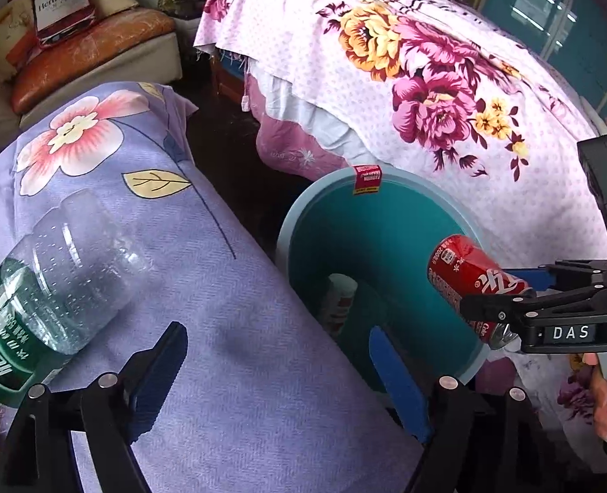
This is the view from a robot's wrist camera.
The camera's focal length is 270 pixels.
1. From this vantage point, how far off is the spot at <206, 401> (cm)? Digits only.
11.3
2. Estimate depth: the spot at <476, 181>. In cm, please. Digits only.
27.9
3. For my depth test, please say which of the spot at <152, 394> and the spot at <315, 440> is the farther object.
spot at <315, 440>
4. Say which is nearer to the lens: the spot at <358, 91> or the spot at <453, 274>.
spot at <453, 274>
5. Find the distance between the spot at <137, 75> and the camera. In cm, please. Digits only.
68.2
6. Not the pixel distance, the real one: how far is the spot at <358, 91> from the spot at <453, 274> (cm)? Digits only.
28.8
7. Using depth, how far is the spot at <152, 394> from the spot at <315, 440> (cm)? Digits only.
8.6
